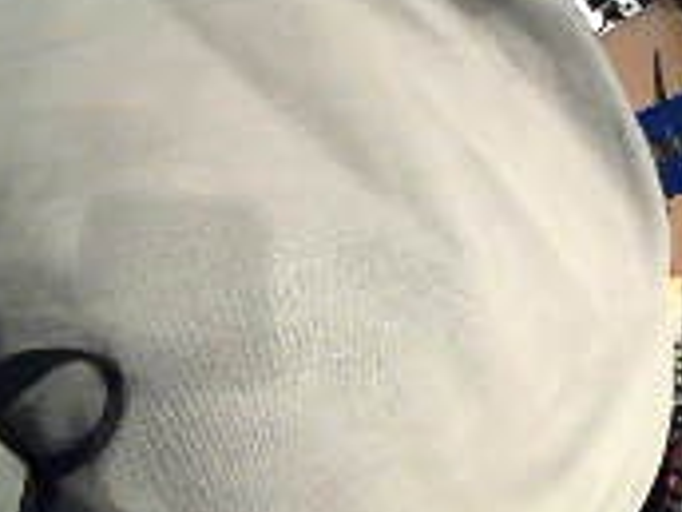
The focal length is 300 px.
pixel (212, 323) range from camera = 4.8 centimetres
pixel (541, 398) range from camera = 8.2 centimetres
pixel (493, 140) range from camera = 9.5 centimetres
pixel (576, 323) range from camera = 9.7 centimetres
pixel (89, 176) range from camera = 4.3 centimetres
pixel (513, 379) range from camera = 7.7 centimetres
